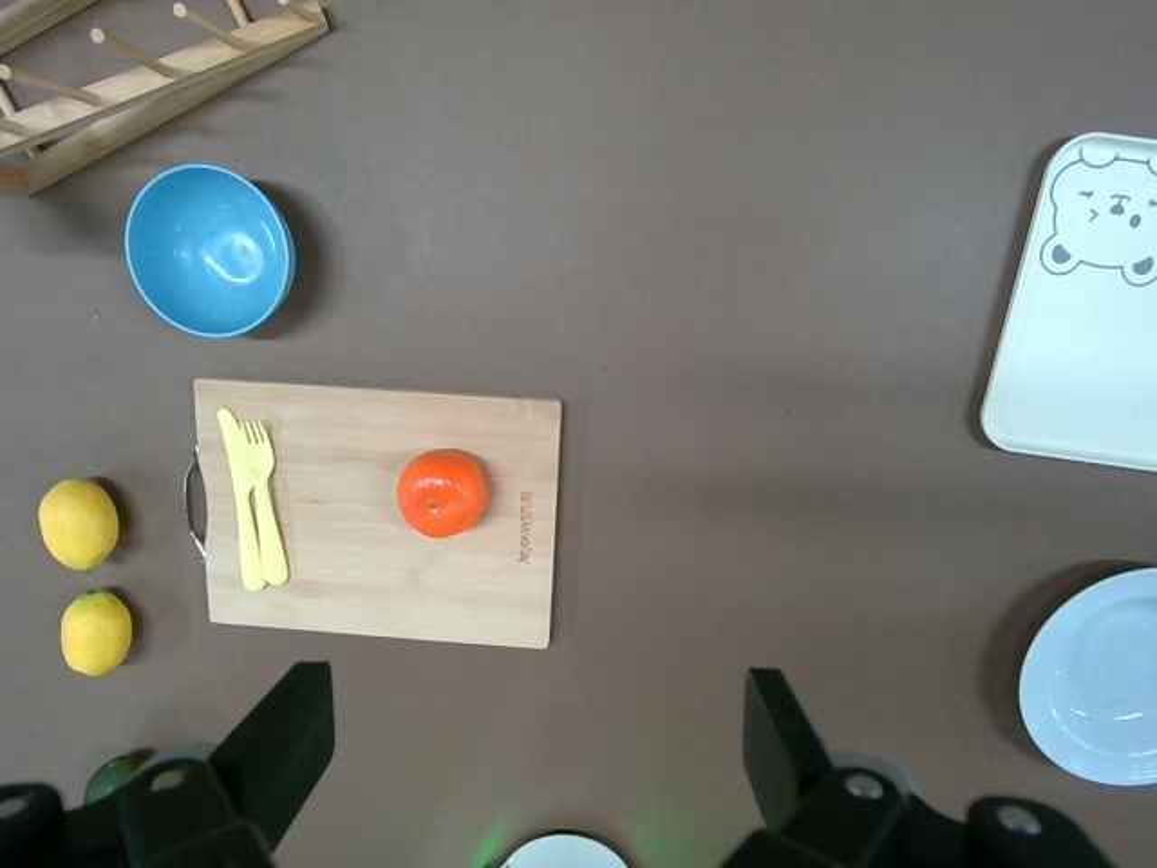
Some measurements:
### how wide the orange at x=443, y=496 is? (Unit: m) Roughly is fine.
0.07 metres

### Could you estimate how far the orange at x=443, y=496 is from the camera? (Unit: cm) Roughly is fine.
58 centimetres

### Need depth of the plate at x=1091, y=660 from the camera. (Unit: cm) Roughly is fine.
65 centimetres

